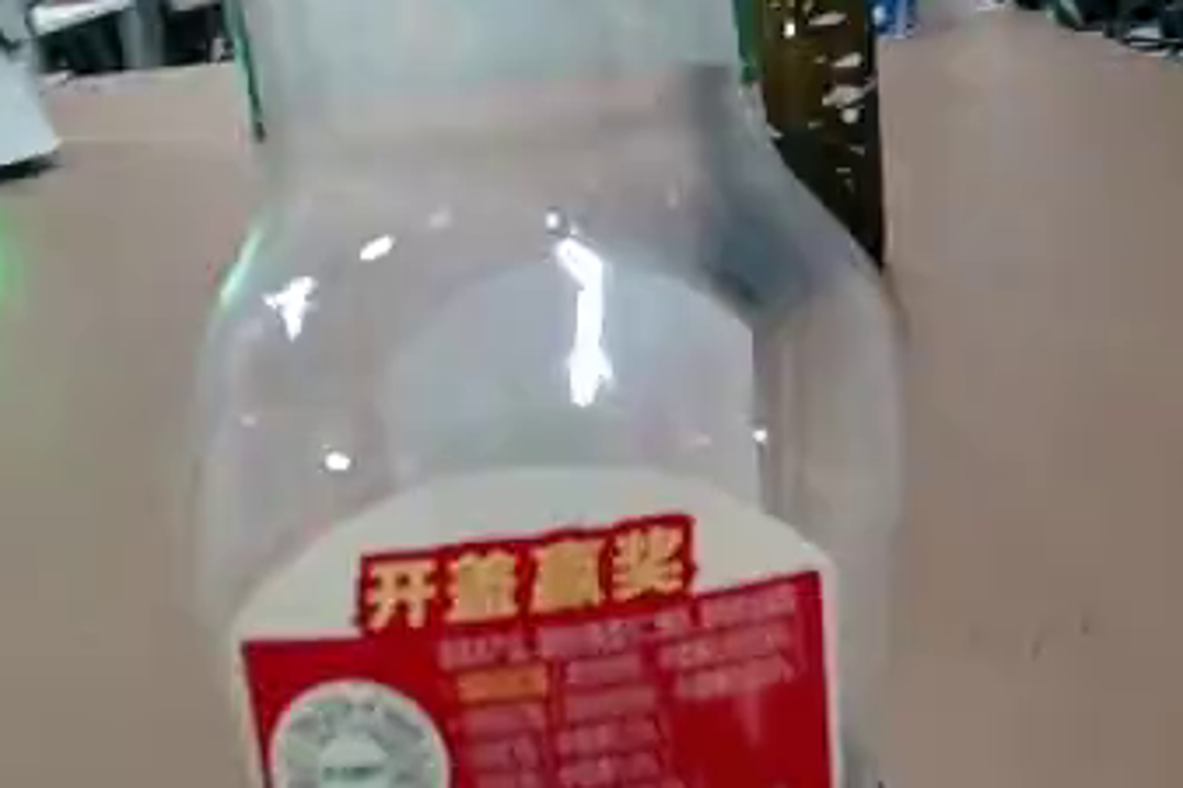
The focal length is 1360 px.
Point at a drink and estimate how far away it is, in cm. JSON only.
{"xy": [551, 404], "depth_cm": 9.3}
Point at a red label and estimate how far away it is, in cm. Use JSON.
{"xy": [551, 786], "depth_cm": 9.2}
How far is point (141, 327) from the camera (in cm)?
66.4
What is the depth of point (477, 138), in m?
0.10
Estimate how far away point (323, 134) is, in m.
0.10
